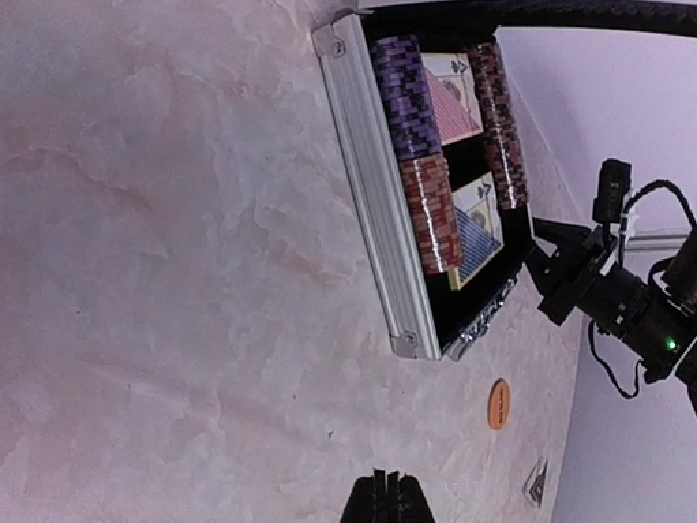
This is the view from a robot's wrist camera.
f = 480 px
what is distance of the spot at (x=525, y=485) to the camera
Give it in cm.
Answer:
Roughly 50.4 cm.
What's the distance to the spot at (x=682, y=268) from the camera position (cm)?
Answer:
Roughly 34.0 cm.
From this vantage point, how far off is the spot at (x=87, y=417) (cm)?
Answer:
Roughly 15.5 cm.
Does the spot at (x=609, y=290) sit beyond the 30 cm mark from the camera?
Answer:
Yep.
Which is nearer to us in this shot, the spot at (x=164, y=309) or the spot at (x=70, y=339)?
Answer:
The spot at (x=70, y=339).
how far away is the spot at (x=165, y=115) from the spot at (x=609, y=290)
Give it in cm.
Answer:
Roughly 37.5 cm.
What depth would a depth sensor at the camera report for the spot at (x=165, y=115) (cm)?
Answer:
Roughly 18.5 cm.
